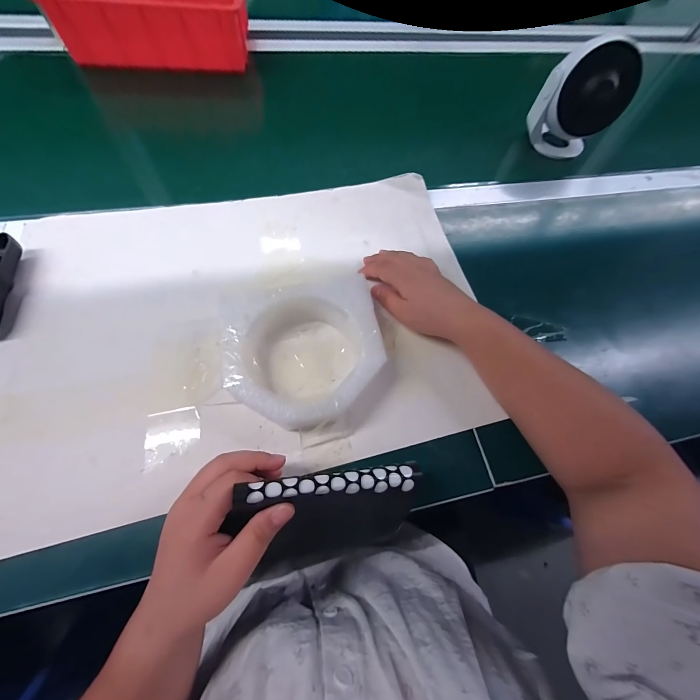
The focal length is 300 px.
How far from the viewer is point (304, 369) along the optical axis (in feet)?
1.01

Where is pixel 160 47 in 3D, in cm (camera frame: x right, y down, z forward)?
(-30.5, -48.8, 48.5)

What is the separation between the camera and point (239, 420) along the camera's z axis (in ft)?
0.91

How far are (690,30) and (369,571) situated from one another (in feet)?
4.35

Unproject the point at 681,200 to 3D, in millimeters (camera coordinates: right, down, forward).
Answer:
(522, -235, 474)

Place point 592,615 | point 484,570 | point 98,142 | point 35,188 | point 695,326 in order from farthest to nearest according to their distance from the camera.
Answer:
point 484,570 > point 98,142 > point 35,188 > point 695,326 > point 592,615

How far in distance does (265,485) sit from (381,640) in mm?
149

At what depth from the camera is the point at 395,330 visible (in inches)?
13.01

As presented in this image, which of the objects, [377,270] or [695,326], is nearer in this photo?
[377,270]

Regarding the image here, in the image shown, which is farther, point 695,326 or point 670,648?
point 695,326

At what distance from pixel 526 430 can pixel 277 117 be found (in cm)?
81.9

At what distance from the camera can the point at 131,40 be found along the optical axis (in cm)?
47.0

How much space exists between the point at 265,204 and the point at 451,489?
15.74 inches

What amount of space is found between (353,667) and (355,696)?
1.6 cm

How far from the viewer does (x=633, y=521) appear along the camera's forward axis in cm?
21.5

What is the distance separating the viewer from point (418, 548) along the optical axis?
382mm

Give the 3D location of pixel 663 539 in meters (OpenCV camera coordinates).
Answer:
(0.210, 0.127, 0.202)

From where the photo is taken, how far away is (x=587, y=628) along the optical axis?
182 mm

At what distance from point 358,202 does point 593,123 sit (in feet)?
1.25

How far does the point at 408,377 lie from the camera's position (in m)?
0.31

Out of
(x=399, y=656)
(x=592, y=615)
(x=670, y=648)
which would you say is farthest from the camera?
(x=399, y=656)

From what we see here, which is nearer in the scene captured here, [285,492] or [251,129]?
[285,492]

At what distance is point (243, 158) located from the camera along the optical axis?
0.76 metres
